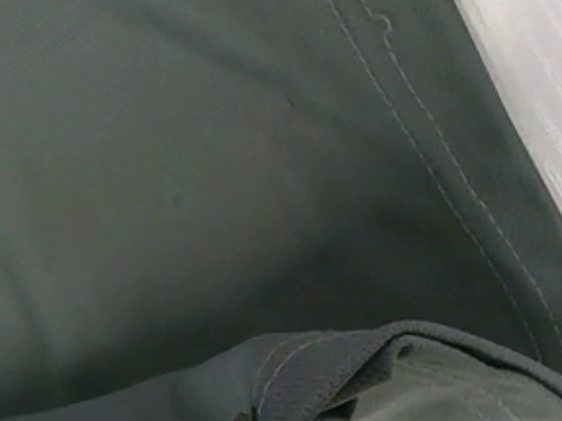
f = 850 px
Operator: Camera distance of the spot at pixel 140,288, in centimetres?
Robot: 21.7 centimetres
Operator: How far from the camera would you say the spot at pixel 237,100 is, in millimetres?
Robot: 192 millimetres
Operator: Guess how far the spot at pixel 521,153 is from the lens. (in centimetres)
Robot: 17.4 centimetres
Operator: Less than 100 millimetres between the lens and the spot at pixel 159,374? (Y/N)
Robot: N
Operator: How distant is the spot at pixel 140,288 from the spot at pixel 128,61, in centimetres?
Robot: 5.6 centimetres
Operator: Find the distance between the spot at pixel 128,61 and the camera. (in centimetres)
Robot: 19.8 centimetres
